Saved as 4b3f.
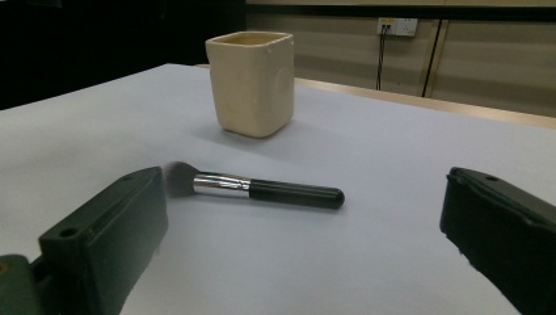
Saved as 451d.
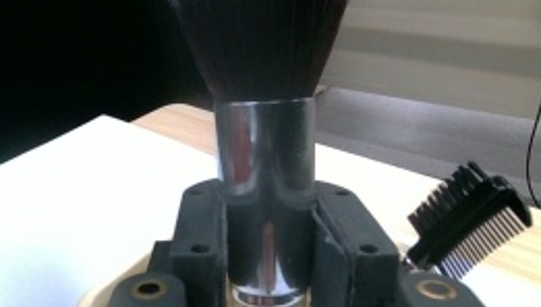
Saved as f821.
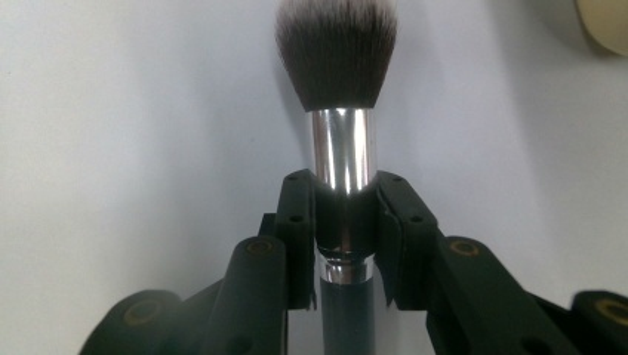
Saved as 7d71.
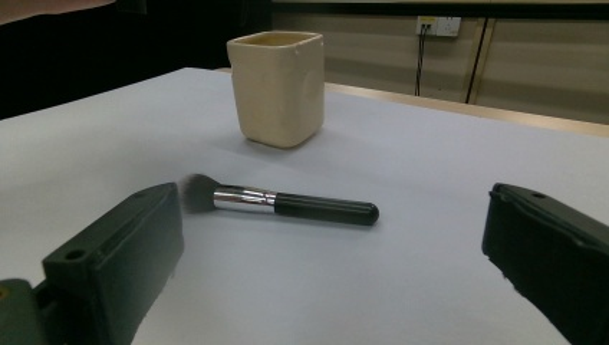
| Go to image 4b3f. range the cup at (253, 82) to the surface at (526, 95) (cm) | 142.7 |
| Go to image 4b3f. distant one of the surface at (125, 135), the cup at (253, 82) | surface at (125, 135) |
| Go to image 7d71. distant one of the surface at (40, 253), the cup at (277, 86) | cup at (277, 86) |
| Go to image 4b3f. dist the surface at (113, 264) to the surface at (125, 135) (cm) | 35.3 |
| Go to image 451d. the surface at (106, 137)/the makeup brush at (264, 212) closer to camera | makeup brush at (264, 212) |
